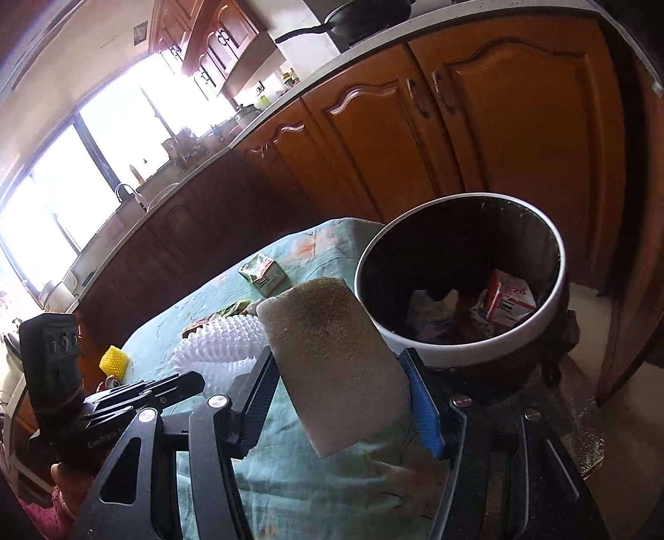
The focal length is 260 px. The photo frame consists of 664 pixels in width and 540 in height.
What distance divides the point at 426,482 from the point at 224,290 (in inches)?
16.34

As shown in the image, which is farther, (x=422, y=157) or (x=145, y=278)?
(x=145, y=278)

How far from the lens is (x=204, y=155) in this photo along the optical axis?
152.3 centimetres

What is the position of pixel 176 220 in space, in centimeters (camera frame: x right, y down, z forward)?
(-89.3, -29.9, 126.9)

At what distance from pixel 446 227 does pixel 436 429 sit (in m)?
0.252

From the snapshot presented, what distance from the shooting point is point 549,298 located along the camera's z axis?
0.119 m

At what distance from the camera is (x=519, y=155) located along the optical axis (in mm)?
400

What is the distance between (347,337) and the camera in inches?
4.59

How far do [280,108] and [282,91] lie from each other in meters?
0.719

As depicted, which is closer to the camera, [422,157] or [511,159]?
[511,159]

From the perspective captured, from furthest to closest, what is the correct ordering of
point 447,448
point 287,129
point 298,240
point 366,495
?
point 287,129, point 298,240, point 366,495, point 447,448

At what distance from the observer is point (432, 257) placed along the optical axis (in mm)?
288

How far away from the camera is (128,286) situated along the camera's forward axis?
1.159m

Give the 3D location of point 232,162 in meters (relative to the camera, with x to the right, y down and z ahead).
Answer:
(-0.597, -0.651, 1.367)

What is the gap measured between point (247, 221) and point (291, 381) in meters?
1.535

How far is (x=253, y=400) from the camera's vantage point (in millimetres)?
79

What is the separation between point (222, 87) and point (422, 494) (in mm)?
2068

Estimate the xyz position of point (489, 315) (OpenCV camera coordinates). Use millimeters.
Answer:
(146, 40, 204)

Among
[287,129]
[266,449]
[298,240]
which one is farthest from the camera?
[287,129]

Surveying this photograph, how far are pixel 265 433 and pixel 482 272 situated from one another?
291 millimetres

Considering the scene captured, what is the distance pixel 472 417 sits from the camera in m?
0.061

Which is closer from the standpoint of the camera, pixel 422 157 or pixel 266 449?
pixel 266 449

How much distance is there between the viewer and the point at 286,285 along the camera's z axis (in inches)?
13.25
